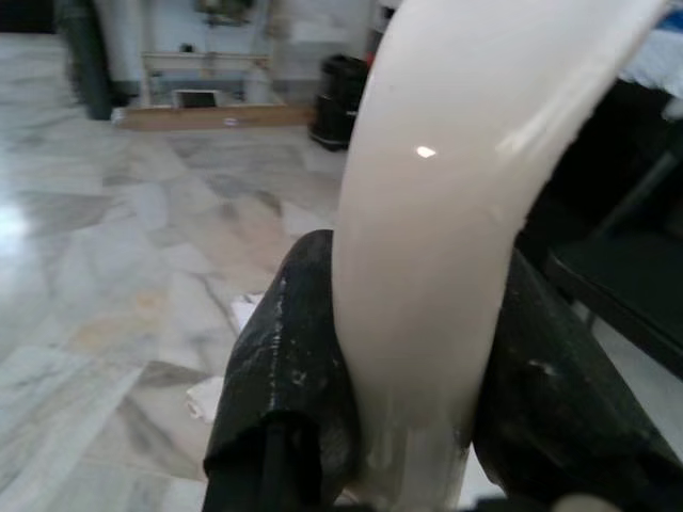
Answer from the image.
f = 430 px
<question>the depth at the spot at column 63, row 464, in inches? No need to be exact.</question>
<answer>32 in</answer>
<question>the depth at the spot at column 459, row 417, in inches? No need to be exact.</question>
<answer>3 in</answer>
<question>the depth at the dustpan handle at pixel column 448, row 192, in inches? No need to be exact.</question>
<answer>3 in</answer>
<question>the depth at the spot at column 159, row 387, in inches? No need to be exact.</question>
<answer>37 in</answer>
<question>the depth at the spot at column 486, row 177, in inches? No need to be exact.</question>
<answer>3 in</answer>
